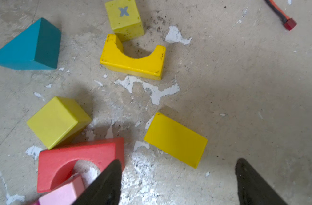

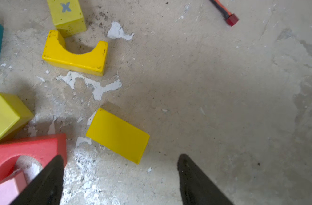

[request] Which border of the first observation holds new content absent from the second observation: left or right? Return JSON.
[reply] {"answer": "left"}
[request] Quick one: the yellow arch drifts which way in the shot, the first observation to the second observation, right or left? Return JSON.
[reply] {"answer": "left"}
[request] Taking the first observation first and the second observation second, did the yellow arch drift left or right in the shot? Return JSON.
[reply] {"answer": "left"}
